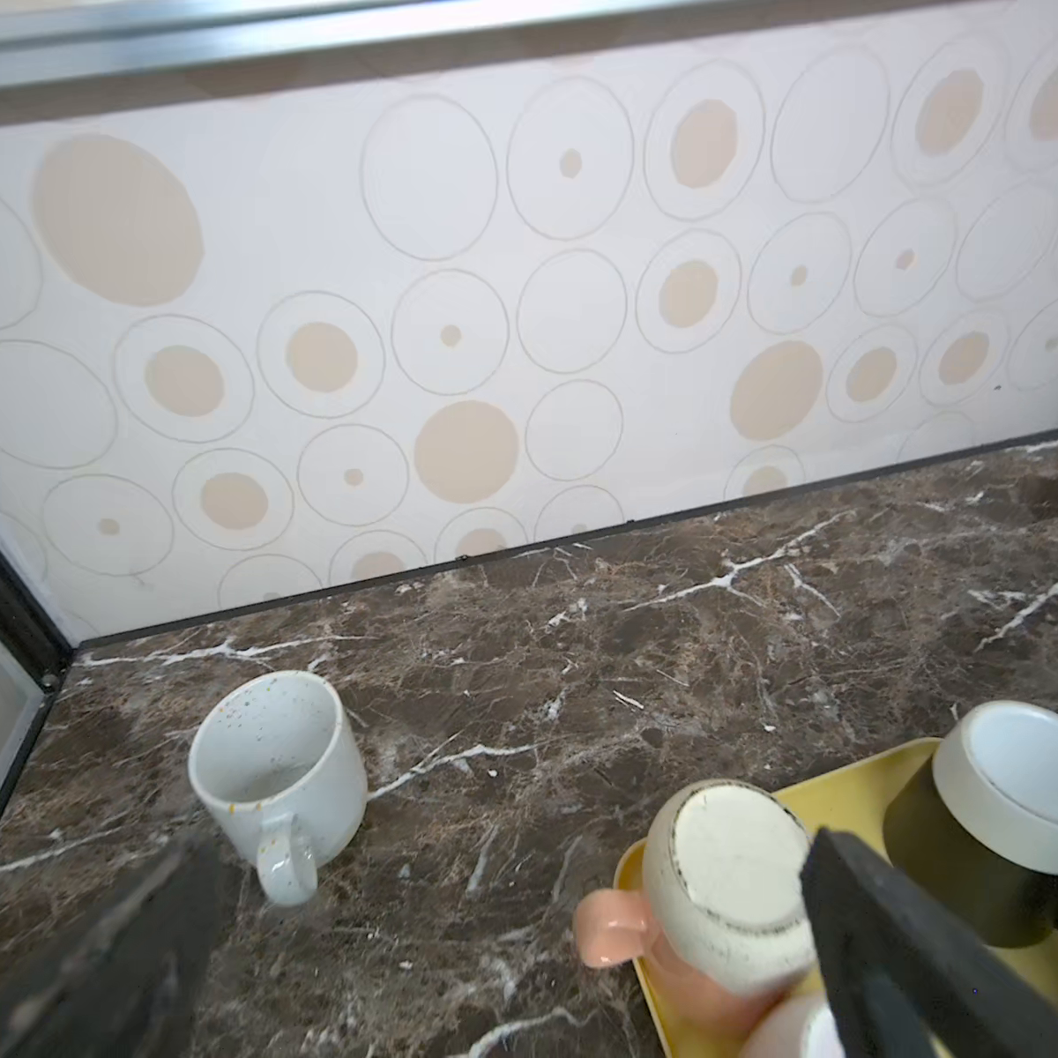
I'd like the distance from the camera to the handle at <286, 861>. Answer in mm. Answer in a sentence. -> The estimated depth of the handle at <286, 861> from the camera is 309 millimetres.
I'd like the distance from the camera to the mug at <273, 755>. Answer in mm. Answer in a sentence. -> The estimated depth of the mug at <273, 755> from the camera is 414 millimetres.
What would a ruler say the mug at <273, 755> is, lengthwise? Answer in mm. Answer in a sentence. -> In the real world, the longest dimension of the mug at <273, 755> is about 117 millimetres.
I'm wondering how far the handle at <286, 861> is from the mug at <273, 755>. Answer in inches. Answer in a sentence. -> Measured in 3D, the distance from the mug at <273, 755> to the handle at <286, 861> is 4.6 inches.
